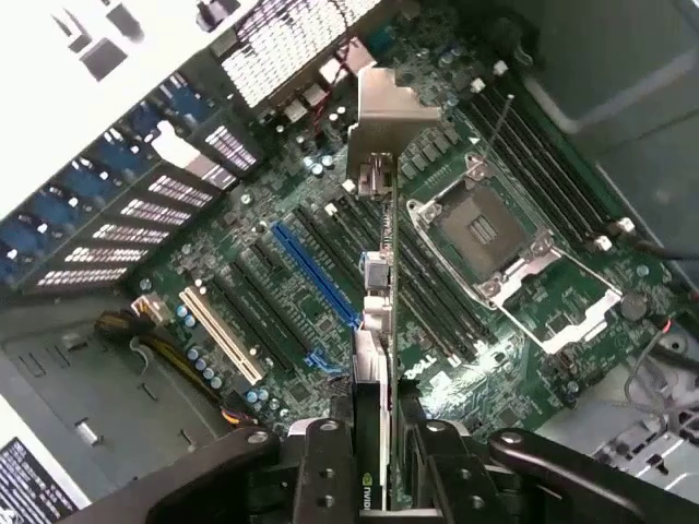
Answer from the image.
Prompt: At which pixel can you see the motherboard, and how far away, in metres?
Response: <218, 273>, 0.32 m

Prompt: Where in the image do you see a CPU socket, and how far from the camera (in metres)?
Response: <481, 229>, 0.32 m

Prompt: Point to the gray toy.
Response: I don't see the gray toy anywhere in the frame.

